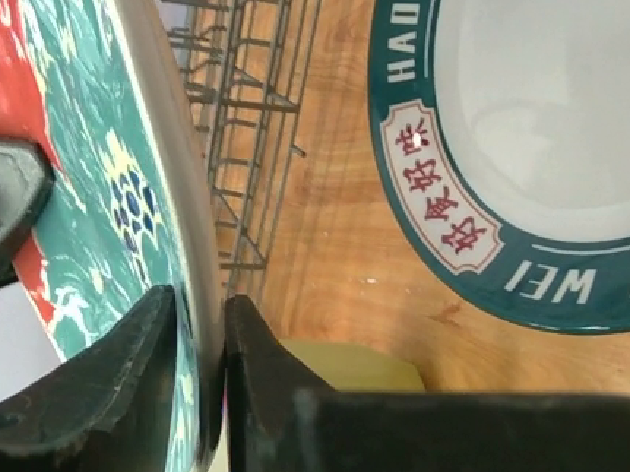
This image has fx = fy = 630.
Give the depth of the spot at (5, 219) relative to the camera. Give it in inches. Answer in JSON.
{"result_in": 9.0}
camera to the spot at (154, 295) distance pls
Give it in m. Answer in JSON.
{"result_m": 0.131}
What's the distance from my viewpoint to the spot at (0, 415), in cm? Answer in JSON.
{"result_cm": 7.2}
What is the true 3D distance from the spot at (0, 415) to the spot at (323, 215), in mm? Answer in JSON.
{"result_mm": 381}
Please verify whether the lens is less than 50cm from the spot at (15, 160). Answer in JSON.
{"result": true}
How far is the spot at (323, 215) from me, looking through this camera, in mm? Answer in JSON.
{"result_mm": 449}
